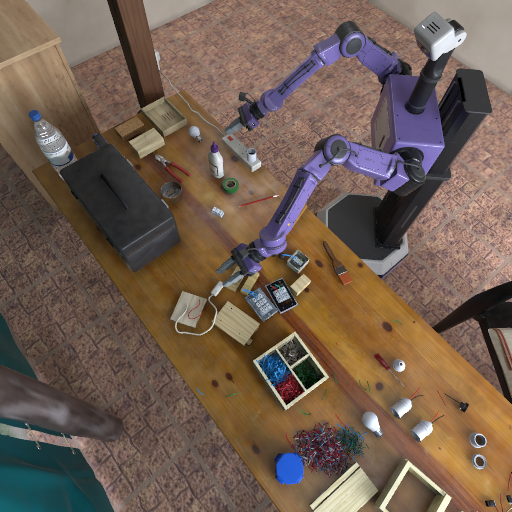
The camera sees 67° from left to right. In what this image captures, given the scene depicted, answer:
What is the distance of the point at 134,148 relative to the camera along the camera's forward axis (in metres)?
1.554

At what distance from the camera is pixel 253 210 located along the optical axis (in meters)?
1.485

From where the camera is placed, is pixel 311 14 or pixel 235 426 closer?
pixel 235 426

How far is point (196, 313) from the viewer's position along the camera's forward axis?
1291 millimetres

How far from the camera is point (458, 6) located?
2.825 m

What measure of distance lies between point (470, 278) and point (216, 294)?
1.640m

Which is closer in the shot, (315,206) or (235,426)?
(235,426)

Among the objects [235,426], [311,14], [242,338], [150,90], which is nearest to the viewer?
[235,426]

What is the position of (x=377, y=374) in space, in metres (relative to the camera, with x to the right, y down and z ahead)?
(0.384, 0.375, 1.228)

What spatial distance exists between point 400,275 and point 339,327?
1.091m

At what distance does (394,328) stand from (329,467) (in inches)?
18.87

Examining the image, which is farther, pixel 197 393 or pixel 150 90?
pixel 150 90

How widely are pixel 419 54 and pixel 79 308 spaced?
3.085 m

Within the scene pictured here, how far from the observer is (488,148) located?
104.76 inches

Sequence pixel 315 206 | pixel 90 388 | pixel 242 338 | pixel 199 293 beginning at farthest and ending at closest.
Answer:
pixel 315 206 → pixel 90 388 → pixel 199 293 → pixel 242 338

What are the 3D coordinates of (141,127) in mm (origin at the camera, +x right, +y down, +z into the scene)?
(-479, -538, 1624)

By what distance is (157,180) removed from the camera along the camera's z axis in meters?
1.535

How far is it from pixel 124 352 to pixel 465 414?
1.546 m

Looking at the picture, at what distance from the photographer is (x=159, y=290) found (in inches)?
52.49

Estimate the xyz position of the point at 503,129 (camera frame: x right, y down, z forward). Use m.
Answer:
(1.748, -0.893, 2.741)

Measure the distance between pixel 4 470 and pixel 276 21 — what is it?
3.418 meters

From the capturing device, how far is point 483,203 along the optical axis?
8.069 feet

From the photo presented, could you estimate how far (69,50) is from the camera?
280.9cm
